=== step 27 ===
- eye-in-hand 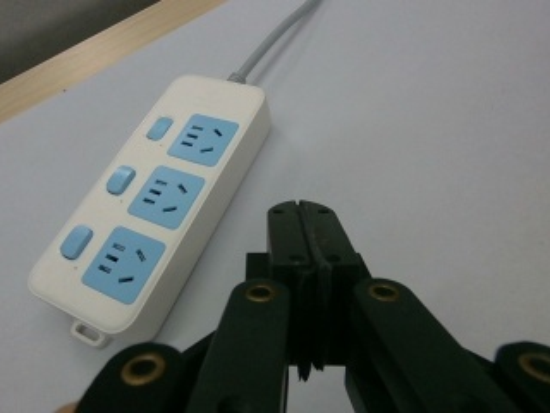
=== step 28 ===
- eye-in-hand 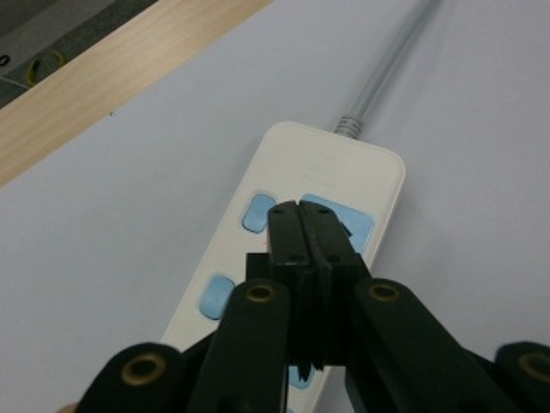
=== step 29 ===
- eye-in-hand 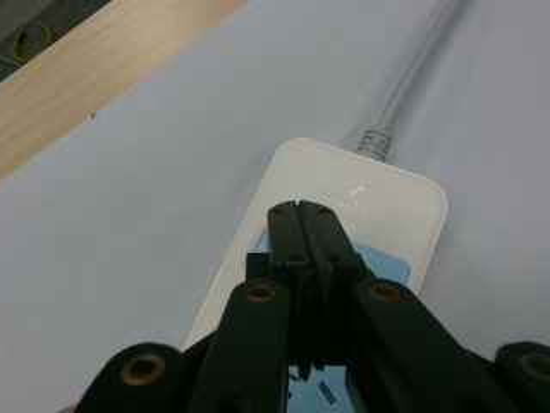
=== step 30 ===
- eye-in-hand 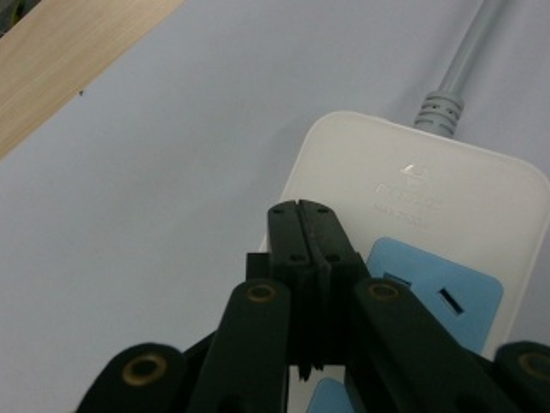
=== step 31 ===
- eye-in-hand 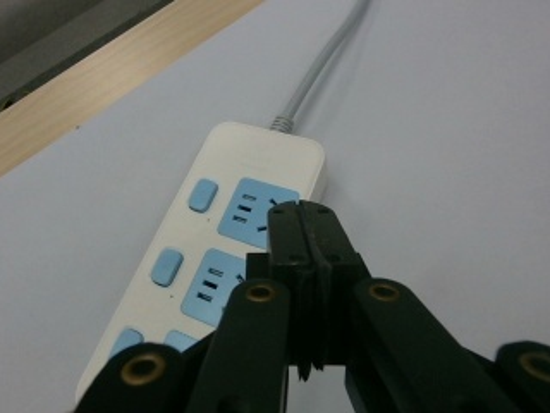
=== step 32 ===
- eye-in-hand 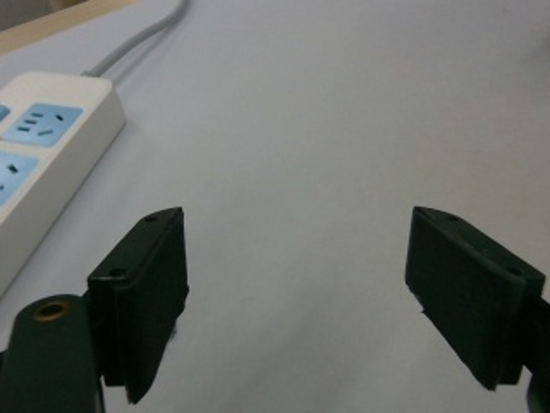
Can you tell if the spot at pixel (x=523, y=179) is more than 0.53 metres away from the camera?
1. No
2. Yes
1.
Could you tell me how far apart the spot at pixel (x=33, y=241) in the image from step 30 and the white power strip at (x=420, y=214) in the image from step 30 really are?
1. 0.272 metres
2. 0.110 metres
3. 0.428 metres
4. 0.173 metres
4.
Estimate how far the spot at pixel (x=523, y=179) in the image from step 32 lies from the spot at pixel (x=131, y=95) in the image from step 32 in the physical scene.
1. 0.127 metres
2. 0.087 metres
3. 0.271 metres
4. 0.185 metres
3.
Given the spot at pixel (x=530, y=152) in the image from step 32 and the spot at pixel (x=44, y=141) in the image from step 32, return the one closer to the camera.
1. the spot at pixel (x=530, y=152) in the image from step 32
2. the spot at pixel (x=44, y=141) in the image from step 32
2.
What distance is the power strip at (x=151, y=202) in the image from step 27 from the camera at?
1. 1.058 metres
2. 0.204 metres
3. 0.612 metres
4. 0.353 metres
2.
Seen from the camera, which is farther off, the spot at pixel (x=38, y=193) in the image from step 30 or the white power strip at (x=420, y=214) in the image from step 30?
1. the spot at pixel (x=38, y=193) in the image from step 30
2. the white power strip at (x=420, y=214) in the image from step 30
1.
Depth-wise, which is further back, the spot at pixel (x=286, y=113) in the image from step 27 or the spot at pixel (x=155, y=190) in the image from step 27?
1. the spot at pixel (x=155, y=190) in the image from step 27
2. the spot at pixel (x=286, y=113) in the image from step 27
2.
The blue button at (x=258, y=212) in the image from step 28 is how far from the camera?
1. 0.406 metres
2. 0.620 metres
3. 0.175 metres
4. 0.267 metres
3.
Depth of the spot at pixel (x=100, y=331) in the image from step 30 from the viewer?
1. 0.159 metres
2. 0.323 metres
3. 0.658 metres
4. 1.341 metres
1.
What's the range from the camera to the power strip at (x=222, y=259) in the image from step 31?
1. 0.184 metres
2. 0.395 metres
1.
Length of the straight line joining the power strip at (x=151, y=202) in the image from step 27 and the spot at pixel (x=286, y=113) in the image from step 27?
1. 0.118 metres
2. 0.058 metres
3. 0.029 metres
1.
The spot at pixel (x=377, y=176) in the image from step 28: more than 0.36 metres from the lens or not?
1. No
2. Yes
1.
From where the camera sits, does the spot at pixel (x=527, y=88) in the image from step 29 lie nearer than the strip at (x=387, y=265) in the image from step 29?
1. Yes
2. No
2.
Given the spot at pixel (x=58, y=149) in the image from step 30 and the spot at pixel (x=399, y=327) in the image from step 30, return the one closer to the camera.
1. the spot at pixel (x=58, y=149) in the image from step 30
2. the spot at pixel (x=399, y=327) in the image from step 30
2.
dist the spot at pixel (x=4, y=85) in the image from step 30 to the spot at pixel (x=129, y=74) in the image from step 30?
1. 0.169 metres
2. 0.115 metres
2.
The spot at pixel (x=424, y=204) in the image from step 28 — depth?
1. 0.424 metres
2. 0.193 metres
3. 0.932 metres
2.
